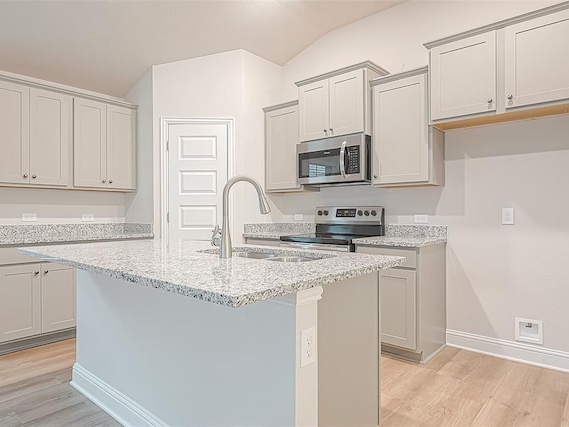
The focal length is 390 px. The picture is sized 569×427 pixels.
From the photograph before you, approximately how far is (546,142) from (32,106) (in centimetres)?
415

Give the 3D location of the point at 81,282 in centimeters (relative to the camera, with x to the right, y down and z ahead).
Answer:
(-124, 42, 236)

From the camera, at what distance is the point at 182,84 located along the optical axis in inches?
158

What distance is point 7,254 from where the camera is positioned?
9.87 ft

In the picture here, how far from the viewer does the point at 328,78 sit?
3.56 meters

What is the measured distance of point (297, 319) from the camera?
1265 millimetres

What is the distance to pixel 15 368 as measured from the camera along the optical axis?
107 inches

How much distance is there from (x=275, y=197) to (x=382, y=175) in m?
1.43

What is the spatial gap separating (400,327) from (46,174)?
3.32m

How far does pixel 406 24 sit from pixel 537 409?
3070 millimetres

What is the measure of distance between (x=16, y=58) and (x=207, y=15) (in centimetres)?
173

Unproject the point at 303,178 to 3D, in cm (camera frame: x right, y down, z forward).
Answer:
(18, -34, 380)

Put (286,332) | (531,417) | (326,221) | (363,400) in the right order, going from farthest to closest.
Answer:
(326,221) > (531,417) > (363,400) > (286,332)

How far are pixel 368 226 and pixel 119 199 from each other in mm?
2711

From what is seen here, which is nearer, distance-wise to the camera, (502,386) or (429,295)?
(502,386)

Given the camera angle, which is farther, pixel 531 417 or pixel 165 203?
pixel 165 203

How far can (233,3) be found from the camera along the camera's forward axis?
3.47 m

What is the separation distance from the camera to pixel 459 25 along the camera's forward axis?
3.18 m

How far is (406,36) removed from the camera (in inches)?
137

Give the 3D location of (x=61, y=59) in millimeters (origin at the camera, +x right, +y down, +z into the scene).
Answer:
(-2067, -1427, 3566)

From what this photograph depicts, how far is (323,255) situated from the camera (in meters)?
1.91

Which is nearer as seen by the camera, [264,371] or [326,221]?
[264,371]

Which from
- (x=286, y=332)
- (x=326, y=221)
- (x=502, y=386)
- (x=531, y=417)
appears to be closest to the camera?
(x=286, y=332)
